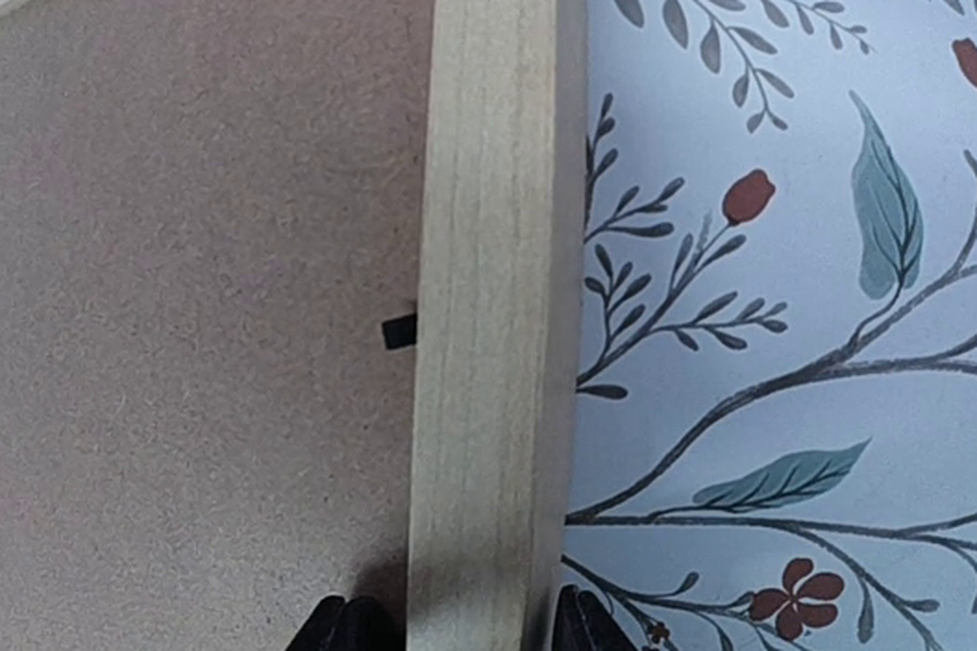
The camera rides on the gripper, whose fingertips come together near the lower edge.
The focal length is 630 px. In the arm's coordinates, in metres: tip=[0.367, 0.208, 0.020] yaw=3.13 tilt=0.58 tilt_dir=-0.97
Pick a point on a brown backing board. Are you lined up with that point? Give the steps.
Brown backing board: at (139, 215)
Spot straight below the gripper: (458, 622)
Gap right in the picture ≈ -0.066 m
Gap up in the picture ≈ 0.072 m
Picture right, in the arm's axes = (cos(yaw), sin(yaw)) = (cos(3.13), sin(3.13)) = (-1.000, 0.012)
Picture up, in the arm's axes = (-sin(yaw), cos(yaw)) = (-0.012, -1.000)
Move = gap right · picture right + gap up · picture up = -0.066 · (-1.000, 0.012) + 0.072 · (-0.012, -1.000) = (0.065, -0.073) m
Goal = tip + move = (0.367, 0.208) + (0.065, -0.073) = (0.432, 0.135) m
Distance to move = √(0.065² + (-0.073)²) = 0.098 m
Lined up (within 0.02 m)? 0.098 ≥ 0.02, so no
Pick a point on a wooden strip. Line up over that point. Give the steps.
Wooden strip: at (502, 211)
Spot straight below the gripper: (458, 622)
Gap right in the picture ≈ 0.011 m
Gap up in the picture ≈ 0.063 m
Picture right, in the arm's axes = (cos(yaw), sin(yaw)) = (cos(3.13), sin(3.13)) = (-1.000, 0.012)
Picture up, in the arm's axes = (-sin(yaw), cos(yaw)) = (-0.012, -1.000)
Move = gap right · picture right + gap up · picture up = 0.011 · (-1.000, 0.012) + 0.063 · (-0.012, -1.000) = (-0.012, -0.063) m
Goal = tip + move = (0.367, 0.208) + (-0.012, -0.063) = (0.355, 0.145) m
Distance to move = √((-0.012)² + (-0.063)²) = 0.064 m
Lined up before moving (within 0.02 m)? 0.064 ≥ 0.02, so no
